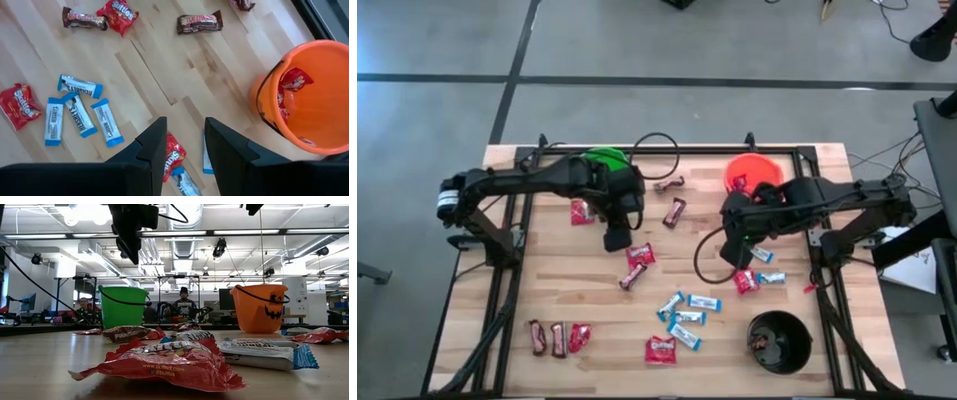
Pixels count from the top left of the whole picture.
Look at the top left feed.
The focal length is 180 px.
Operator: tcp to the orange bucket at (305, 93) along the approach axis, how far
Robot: approximately 24 cm
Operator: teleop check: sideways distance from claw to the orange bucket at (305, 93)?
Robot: right by 26 cm
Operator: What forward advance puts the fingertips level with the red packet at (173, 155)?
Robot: approximately 19 cm
